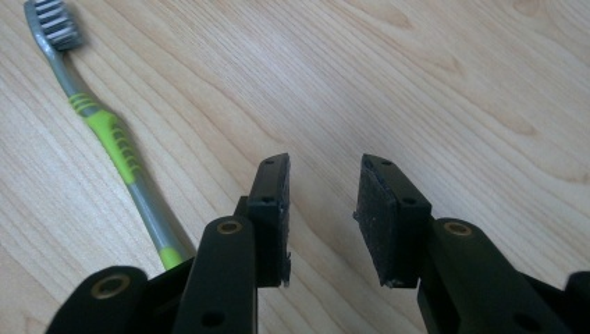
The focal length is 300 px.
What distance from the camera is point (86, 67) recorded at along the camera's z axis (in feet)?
0.485

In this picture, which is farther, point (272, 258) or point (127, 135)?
point (127, 135)

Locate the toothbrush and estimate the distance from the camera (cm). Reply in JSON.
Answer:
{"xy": [105, 125], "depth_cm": 13.1}

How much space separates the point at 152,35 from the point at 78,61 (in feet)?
0.124

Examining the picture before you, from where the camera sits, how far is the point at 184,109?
146 mm

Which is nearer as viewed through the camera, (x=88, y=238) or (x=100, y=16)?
(x=88, y=238)

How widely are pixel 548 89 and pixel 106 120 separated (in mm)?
220

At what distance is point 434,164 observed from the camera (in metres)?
0.147

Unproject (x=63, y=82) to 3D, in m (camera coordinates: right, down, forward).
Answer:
(-0.105, -0.039, 0.137)

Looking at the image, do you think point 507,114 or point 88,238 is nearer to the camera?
point 88,238

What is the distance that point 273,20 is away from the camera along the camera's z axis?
0.519ft

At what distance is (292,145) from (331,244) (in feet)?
0.162

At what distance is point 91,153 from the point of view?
13.9cm

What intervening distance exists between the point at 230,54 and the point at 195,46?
0.060ft

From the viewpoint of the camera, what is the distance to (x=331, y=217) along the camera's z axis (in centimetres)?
13.9

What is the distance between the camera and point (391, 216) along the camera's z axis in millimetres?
74

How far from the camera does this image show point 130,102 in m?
0.145

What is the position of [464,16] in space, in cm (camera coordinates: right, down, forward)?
(9.3, -8.3, 16.4)
